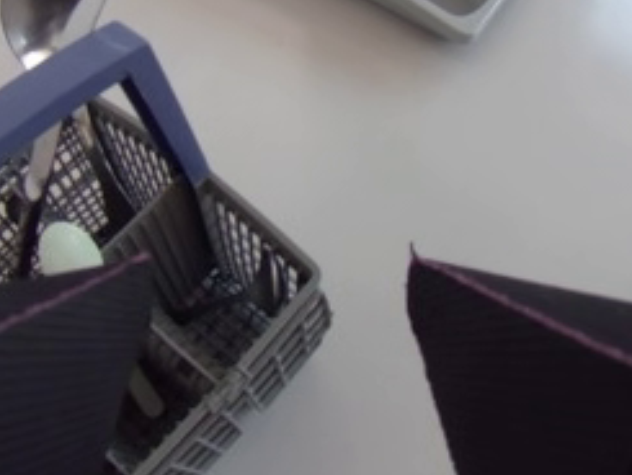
Query: From where this photo was taken, how far away is the point at (217, 336), in mm? Digits only.
Result: 329
Query: From where this photo was taken, how far away is the point at (9, 458), in mm? Digits only.
Result: 58
Query: From where this photo was taken, how far away is the point at (610, 354), in mm? Digits only.
Result: 53
Query: From where this photo was taken, how far away is the point at (385, 228), in mm? Digits only.
Result: 364
